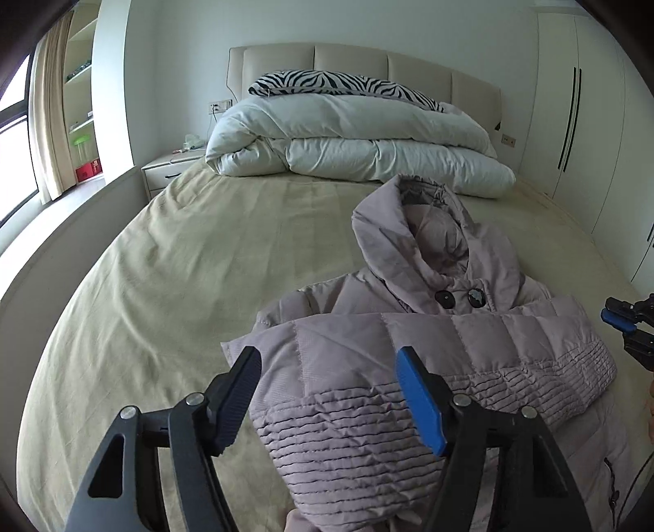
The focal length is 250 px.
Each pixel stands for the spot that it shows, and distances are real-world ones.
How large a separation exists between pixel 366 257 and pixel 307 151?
46.4 centimetres

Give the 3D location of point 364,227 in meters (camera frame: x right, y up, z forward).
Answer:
(0.047, 0.072, 0.313)

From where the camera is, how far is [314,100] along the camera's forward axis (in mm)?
531

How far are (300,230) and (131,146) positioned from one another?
1489 mm

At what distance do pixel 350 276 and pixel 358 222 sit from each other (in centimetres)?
8.0

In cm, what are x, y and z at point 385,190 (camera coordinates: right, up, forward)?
(9.3, 14.9, 37.7)

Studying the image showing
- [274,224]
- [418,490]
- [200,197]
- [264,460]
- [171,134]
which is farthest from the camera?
[171,134]

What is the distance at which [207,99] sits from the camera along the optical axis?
1.18 m

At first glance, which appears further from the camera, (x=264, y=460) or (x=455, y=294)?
(x=455, y=294)

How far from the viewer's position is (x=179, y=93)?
3.616 feet

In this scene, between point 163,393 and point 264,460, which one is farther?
point 163,393

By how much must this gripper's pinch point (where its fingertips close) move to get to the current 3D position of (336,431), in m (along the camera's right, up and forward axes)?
(0.005, -0.051, -0.004)

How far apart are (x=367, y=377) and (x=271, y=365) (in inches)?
2.76

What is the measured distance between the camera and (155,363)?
206 millimetres

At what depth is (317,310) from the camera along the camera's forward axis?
0.25m

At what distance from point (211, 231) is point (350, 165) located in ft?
1.32

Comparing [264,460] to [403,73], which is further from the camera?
[403,73]

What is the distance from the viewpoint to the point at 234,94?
112.2 cm

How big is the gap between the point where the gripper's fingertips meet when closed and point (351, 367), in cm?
4.4

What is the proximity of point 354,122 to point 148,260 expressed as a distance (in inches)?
22.50

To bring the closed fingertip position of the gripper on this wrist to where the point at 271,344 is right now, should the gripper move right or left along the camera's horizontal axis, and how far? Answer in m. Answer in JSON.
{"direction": "left", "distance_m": 0.043}

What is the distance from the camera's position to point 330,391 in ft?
0.50

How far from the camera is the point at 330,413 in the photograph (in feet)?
0.45

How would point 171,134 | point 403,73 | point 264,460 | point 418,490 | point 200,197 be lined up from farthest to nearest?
1. point 171,134
2. point 403,73
3. point 200,197
4. point 264,460
5. point 418,490

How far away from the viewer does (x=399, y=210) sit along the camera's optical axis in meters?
0.34

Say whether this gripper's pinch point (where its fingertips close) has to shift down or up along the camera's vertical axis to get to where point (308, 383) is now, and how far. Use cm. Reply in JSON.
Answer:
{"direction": "down", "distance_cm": 3.2}

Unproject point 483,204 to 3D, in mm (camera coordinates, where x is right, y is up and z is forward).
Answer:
(467, 237, 620)
